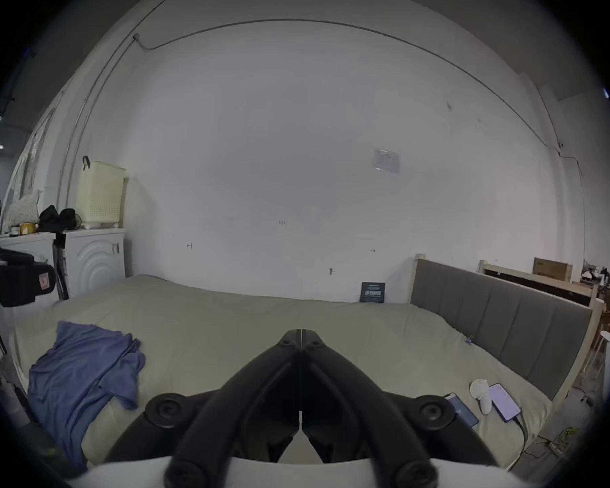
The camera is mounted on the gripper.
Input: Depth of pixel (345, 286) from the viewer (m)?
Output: The camera is 1.234 meters from pixel (345, 286).
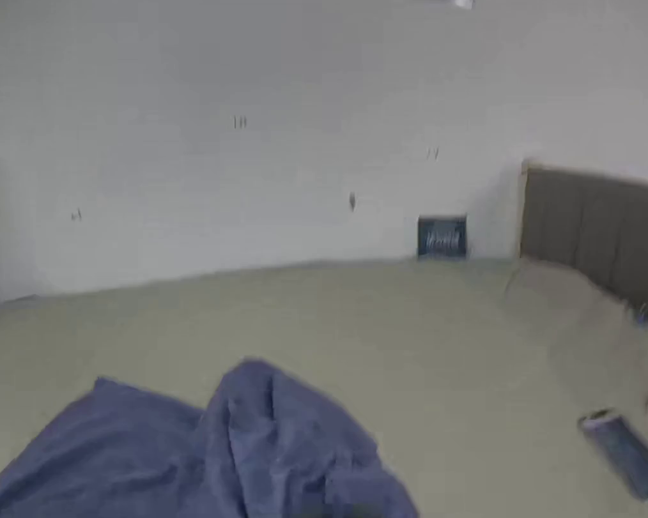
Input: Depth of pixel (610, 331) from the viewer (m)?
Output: The camera is 0.524 meters from pixel (610, 331).
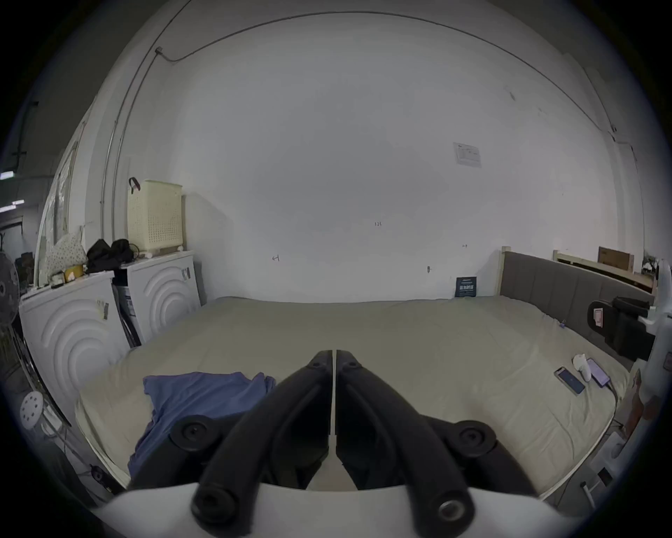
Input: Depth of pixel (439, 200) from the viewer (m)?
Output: The camera is 1.106 meters from pixel (439, 200).
